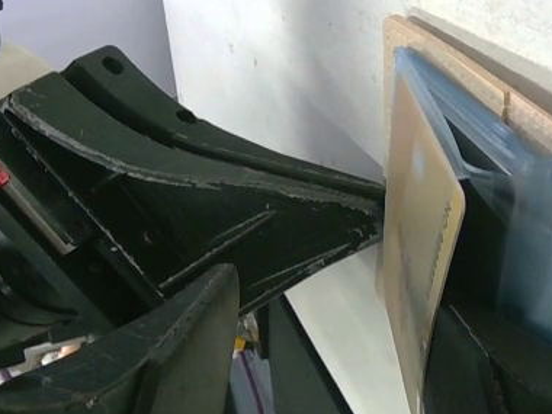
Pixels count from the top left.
Distance of pixel (175, 124) from camera < 0.46 metres? Answer yes or no. Answer: Yes.
In this image, which is closer: pixel (253, 192) or pixel (419, 326)? Answer in a sentence. Answer: Weighing pixel (253, 192) against pixel (419, 326) for camera distance, the nearer is pixel (419, 326).
Give me the range from the camera to pixel (31, 69). Give it in metres. Answer in a sentence. Answer: Seen from the camera, pixel (31, 69) lies at a depth of 0.216 metres.
Depth check: which is nearer the camera, pixel (423, 289) or pixel (384, 122)? Answer in a sentence. Answer: Looking at pixel (423, 289) and pixel (384, 122), the camera sits closer to pixel (423, 289).
From the camera, how far is pixel (118, 92) (metres)? Answer in a sentence. Answer: The distance from the camera to pixel (118, 92) is 0.203 metres.
